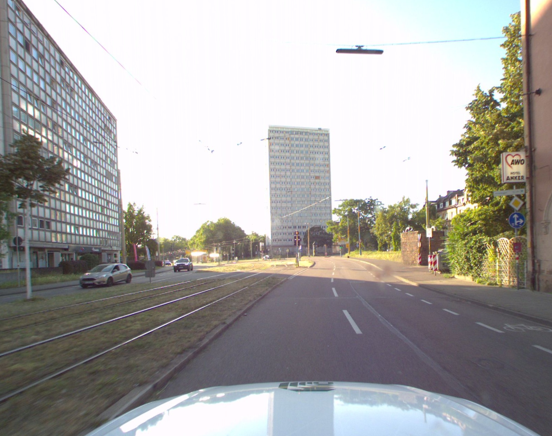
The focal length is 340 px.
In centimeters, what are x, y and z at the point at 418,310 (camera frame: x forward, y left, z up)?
(908, -410, -260)

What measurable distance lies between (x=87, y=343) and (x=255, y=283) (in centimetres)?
1250

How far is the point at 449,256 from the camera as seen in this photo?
18185mm

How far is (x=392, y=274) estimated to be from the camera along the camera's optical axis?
2384 centimetres

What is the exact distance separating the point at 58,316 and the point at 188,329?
478 cm

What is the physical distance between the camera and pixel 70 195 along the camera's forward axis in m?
52.2

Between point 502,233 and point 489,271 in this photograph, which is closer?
point 489,271

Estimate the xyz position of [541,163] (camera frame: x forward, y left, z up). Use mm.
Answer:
(11191, -9254, 1870)

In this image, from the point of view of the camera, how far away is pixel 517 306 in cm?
857

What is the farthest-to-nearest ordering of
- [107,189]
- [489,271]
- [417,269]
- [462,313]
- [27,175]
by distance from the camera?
[107,189]
[417,269]
[489,271]
[27,175]
[462,313]

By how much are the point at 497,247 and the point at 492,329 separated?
31.1 feet

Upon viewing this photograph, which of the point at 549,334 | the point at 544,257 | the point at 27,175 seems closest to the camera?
the point at 549,334

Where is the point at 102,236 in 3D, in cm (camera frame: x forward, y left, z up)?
(6394, 3144, -363)

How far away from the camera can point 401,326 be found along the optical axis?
6.89m

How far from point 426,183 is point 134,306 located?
124 feet

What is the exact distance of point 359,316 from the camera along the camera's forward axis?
821cm

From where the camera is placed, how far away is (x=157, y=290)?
1598cm

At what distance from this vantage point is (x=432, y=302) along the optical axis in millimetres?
10352

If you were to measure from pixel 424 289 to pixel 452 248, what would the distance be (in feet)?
16.2

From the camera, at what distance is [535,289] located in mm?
10980

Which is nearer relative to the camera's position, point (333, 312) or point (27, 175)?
point (333, 312)

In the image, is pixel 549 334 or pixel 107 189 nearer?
pixel 549 334

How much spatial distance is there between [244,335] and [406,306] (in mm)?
5626
